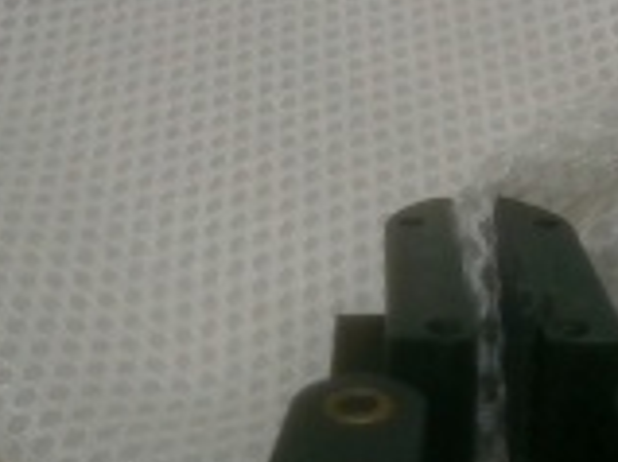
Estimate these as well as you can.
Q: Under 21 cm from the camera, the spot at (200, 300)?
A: yes
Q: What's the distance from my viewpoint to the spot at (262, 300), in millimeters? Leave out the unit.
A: 133
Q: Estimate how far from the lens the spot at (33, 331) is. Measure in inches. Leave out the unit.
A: 5.1
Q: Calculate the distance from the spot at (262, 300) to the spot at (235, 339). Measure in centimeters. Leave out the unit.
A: 0.8
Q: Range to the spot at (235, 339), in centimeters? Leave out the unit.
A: 12.9
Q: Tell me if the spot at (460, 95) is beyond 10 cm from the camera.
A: yes
